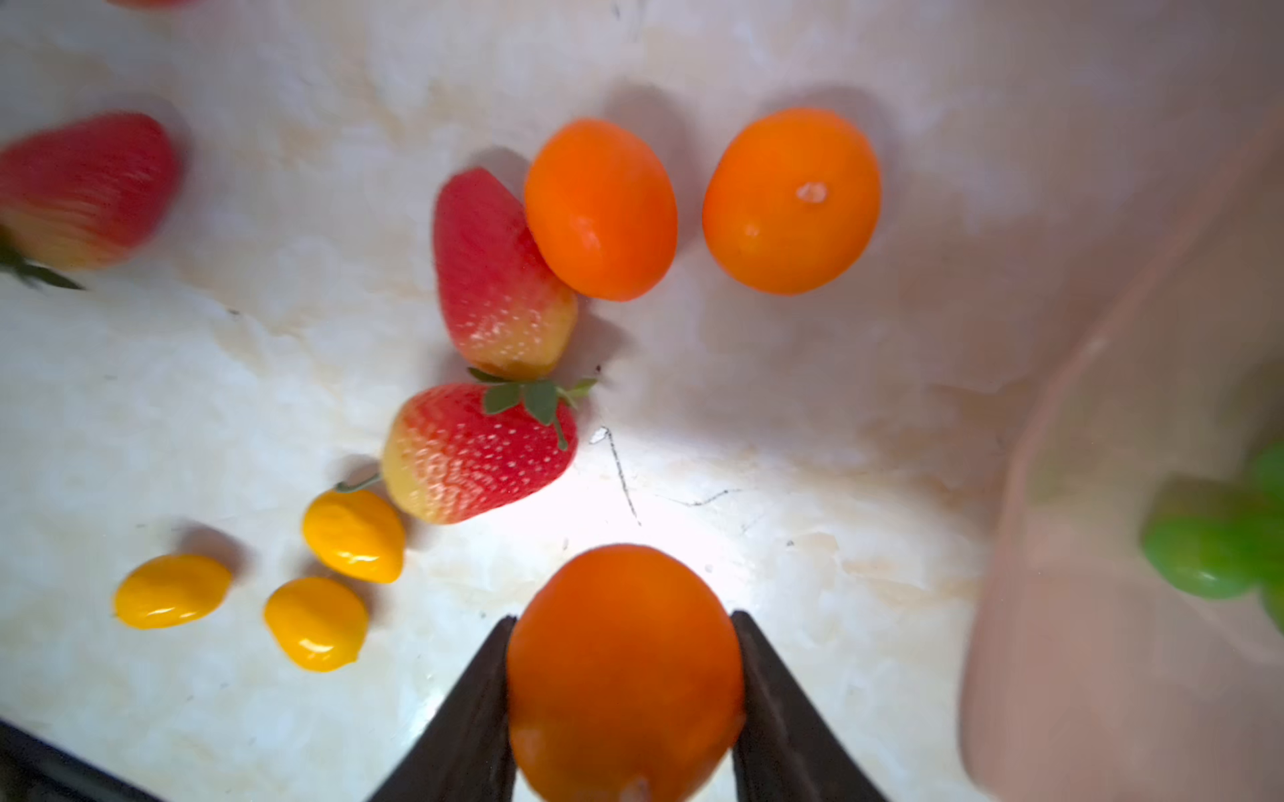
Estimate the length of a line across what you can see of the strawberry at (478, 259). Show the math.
Real span ≈ 5.8 cm
Edges: (439, 194), (547, 373)
Apparent span = √((547 − 439)² + (373 − 194)²) = 209 px
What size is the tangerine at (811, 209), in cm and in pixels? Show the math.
Real span ≈ 4.1 cm
Edges: (718, 163), (870, 238)
Apparent span = √((870 − 718)² + (238 − 163)²) = 169 px
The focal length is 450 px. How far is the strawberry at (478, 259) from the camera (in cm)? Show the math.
Distance from the camera = focal length × real span / apparent span = 450 × 5.8 / 209 = 12.5 cm
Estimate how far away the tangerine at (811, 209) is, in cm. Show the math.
Distance from the camera = focal length × real span / apparent span = 450 × 4.1 / 169 = 10.9 cm
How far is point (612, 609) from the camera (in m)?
0.078
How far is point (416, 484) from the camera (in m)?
0.132
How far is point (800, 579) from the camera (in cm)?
15.1
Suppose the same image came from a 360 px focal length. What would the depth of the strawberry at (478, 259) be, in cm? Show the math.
Distance from the camera = focal length × real span / apparent span = 360 × 5.8 / 209 = 10.0 cm
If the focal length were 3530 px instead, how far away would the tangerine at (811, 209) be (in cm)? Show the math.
Distance from the camera = focal length × real span / apparent span = 3530 × 4.1 / 169 = 85.6 cm
